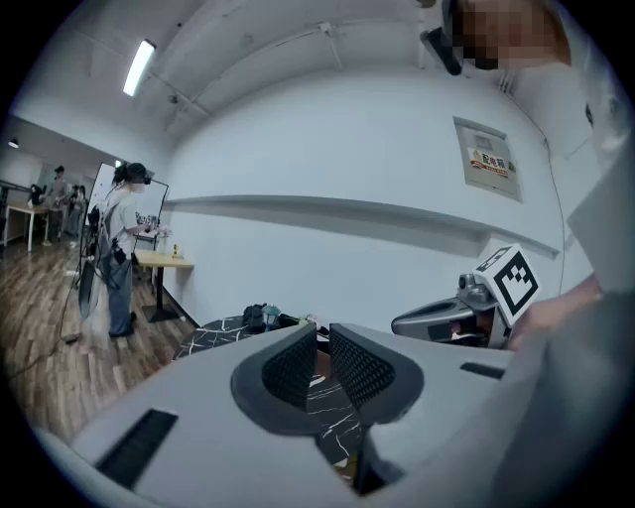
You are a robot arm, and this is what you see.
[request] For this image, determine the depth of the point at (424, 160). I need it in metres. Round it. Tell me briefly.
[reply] Estimated at 0.63 meters.
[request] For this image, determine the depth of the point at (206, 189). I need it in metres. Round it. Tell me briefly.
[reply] Estimated at 1.24 meters.
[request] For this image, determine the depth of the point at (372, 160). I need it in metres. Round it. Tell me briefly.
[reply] Estimated at 0.72 meters.
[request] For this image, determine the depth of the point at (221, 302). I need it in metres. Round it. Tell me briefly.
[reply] Estimated at 1.18 meters.
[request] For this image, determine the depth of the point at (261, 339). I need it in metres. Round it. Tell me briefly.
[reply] Estimated at 0.08 meters.
